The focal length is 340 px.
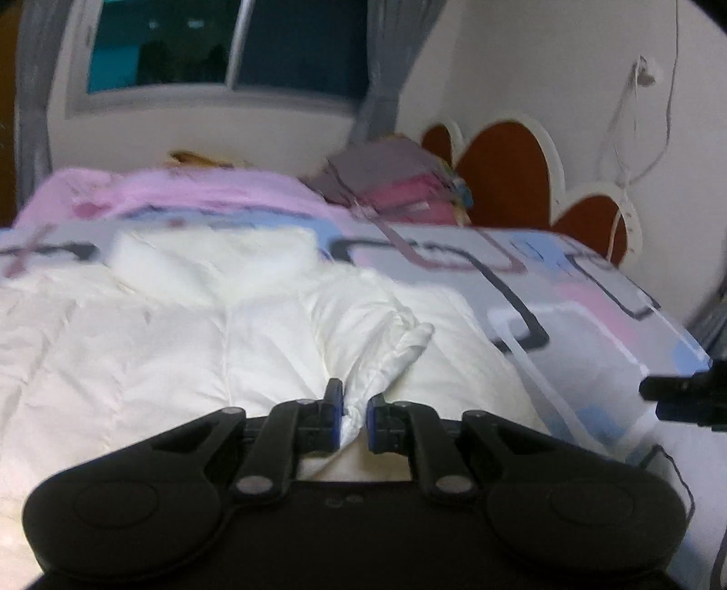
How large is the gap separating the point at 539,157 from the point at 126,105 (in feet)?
6.080

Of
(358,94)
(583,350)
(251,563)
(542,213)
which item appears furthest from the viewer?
(358,94)

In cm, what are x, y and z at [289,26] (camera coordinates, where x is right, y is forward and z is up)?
(-35.3, 121.5, 139.5)

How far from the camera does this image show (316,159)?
165.9 cm

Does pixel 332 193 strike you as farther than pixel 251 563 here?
Yes

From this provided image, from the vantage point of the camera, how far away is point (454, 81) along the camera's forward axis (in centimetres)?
153.4

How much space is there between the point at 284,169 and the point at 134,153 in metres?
0.791

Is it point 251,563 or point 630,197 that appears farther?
point 630,197

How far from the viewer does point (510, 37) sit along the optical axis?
3.658ft

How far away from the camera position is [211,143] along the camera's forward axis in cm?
138.7

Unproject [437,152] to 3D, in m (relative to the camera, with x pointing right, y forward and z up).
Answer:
(0.408, 1.633, 0.824)

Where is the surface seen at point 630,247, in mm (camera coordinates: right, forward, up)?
(883, 832, 196)

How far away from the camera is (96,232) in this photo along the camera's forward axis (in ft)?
1.123

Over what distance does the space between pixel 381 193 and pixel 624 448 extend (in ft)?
3.903

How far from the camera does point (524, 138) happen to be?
115.4 centimetres

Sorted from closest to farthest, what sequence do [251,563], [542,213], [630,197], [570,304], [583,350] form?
1. [251,563]
2. [583,350]
3. [570,304]
4. [630,197]
5. [542,213]

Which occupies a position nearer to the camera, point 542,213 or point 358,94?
point 542,213

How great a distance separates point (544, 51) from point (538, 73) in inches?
4.72

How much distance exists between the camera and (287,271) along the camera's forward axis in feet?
0.917

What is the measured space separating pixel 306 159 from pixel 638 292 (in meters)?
1.581

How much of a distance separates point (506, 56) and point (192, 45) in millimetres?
1506

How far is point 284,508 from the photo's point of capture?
2.11 inches

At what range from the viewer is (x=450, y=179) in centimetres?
132.1
